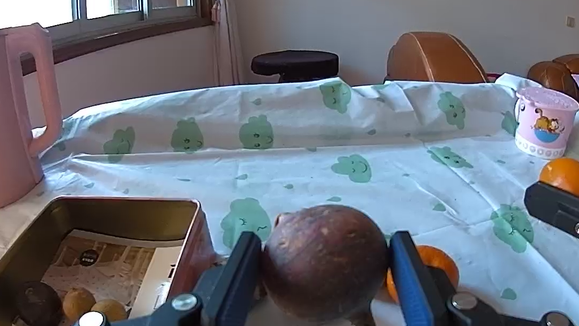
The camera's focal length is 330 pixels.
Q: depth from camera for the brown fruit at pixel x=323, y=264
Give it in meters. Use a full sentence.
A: Measured from the camera, the brown fruit at pixel x=323, y=264 is 0.10 meters away.
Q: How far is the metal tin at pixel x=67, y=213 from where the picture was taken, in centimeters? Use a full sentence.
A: The camera sees the metal tin at pixel x=67, y=213 at a depth of 21 centimeters.
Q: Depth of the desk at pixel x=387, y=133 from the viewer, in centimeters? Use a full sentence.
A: In camera coordinates, the desk at pixel x=387, y=133 has a depth of 43 centimeters.
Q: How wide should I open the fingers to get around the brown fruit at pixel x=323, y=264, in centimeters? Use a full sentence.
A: The brown fruit at pixel x=323, y=264 is approximately 4 centimeters in width.
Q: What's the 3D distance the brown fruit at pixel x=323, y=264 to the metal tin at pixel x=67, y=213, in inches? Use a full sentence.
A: The 3D distance between the brown fruit at pixel x=323, y=264 and the metal tin at pixel x=67, y=213 comes to 10 inches.
